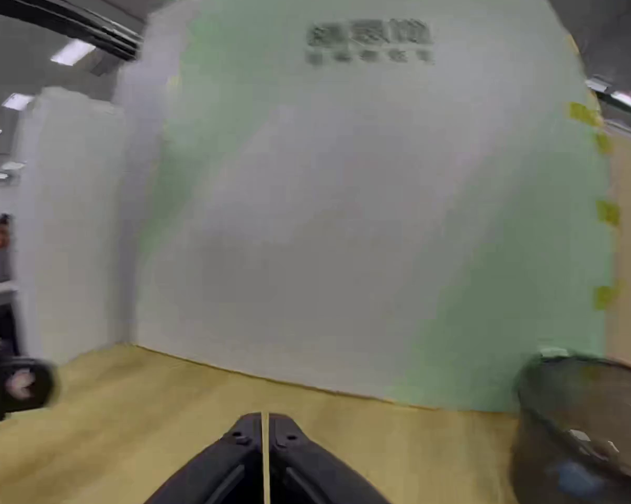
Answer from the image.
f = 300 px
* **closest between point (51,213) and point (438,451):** point (438,451)
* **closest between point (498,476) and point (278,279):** point (498,476)
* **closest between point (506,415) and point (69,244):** point (506,415)
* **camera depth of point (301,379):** 571 millimetres
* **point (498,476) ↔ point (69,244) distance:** 955 millimetres
